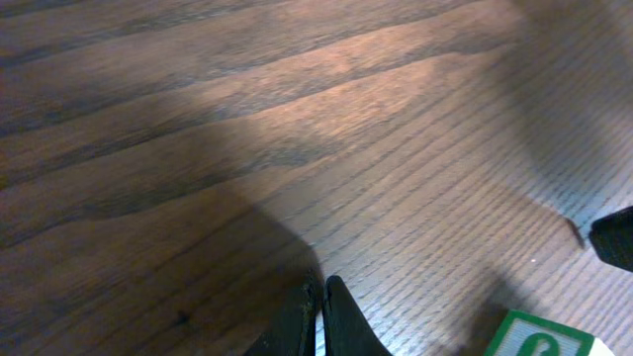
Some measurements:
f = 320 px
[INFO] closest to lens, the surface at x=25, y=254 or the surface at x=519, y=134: surface at x=25, y=254
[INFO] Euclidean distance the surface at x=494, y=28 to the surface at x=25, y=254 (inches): 6.9
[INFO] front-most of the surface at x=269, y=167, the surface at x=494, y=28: surface at x=269, y=167
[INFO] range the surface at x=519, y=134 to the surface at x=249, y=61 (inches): 4.4
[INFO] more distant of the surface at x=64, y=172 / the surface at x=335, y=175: surface at x=335, y=175
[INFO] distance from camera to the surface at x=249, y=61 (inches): 3.9
